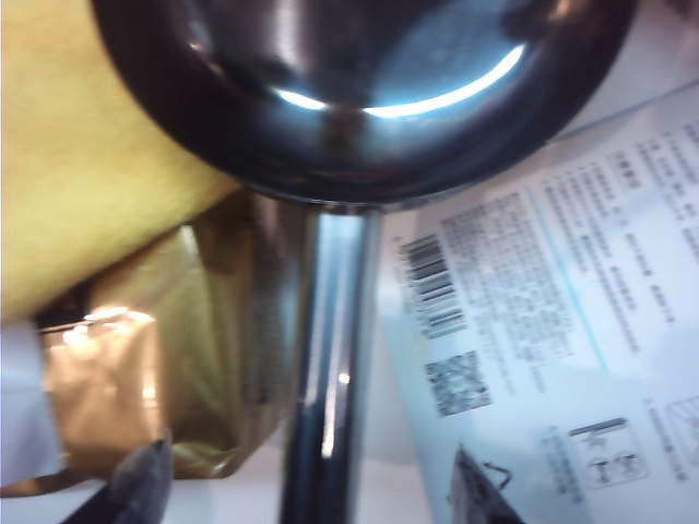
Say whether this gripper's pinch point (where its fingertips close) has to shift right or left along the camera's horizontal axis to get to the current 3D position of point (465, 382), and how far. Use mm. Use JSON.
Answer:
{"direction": "right", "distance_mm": 40}

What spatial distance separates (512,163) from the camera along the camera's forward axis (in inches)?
4.45

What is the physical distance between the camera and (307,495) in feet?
0.364

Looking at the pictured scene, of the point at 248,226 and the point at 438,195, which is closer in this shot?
the point at 438,195

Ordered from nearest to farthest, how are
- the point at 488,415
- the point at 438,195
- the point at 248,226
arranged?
the point at 438,195
the point at 488,415
the point at 248,226

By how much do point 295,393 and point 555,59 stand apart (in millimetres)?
102

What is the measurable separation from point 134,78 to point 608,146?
0.431 feet

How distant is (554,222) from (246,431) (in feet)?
0.359

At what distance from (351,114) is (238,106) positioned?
2.9 centimetres

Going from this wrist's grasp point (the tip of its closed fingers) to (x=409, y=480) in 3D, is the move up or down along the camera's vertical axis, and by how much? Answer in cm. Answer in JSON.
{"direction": "down", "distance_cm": 4.3}

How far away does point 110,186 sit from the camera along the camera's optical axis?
12.8cm

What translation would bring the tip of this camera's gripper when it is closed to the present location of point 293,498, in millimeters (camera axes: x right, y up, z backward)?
(-5, -16, -16)

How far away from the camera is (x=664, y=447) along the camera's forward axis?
0.401ft

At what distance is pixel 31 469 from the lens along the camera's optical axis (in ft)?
0.480

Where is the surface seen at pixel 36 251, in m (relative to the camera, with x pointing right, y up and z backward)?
(-0.081, 0.002, -0.127)

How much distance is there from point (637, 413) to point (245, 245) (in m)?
0.119

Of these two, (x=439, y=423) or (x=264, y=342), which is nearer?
(x=439, y=423)

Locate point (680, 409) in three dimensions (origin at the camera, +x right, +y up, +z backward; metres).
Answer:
(0.080, -0.037, -0.123)

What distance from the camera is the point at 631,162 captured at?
14.4cm

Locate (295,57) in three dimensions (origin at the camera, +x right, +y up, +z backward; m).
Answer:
(-0.016, 0.054, -0.132)

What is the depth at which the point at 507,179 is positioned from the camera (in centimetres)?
15.5

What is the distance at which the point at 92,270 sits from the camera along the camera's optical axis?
0.132 meters

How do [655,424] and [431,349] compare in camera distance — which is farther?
[431,349]

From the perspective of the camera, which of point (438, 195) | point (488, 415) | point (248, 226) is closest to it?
point (438, 195)

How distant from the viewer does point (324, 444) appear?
112 millimetres

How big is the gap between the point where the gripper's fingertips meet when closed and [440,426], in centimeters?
5.8

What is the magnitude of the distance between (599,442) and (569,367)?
20 mm
